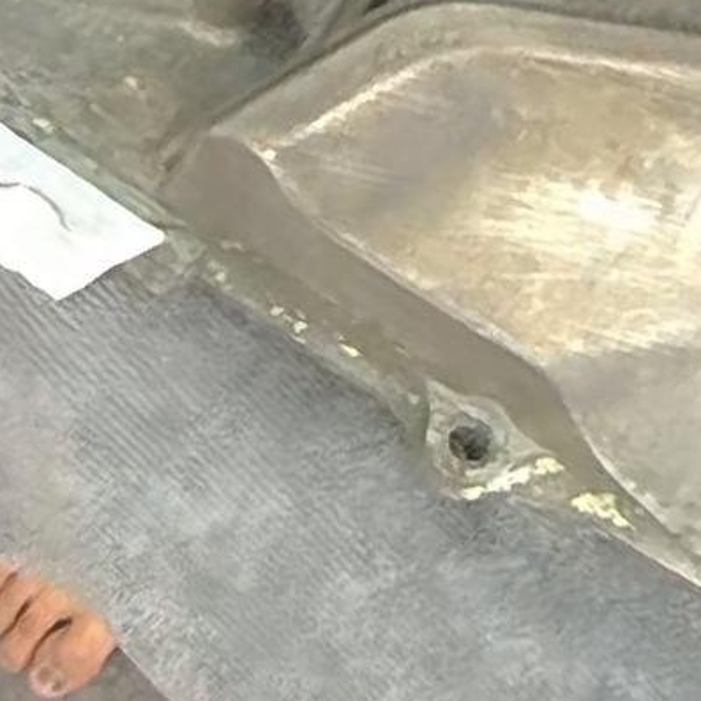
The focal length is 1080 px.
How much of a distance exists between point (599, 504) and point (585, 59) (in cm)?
7.9

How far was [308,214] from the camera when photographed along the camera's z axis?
0.557 feet

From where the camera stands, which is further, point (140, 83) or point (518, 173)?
point (140, 83)

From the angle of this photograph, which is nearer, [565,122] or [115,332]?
[565,122]

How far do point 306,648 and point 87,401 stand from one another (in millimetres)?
70

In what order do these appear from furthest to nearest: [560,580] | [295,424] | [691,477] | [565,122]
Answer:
[560,580] > [295,424] > [691,477] > [565,122]

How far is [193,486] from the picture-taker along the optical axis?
0.209 m

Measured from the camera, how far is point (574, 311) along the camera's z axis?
0.554 ft

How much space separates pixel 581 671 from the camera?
0.236 meters

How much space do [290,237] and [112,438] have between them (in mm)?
59

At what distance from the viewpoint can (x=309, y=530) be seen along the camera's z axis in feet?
0.701

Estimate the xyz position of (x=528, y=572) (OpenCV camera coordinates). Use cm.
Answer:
(3.7, 4.6, 23.3)

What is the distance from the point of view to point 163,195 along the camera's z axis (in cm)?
18.3

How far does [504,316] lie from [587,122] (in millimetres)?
32

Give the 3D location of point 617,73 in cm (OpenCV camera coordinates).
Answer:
(4.0, -4.2, 15.9)

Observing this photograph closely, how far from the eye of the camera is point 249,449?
0.687 feet

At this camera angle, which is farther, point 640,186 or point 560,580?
point 560,580

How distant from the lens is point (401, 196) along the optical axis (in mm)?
169

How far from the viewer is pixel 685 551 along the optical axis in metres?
0.193

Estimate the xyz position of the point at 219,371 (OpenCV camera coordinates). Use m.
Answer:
(-0.025, 0.004, 0.206)

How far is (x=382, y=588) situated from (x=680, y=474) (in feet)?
0.219

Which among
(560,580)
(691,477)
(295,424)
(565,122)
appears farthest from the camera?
(560,580)

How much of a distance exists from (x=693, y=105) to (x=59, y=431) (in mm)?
128
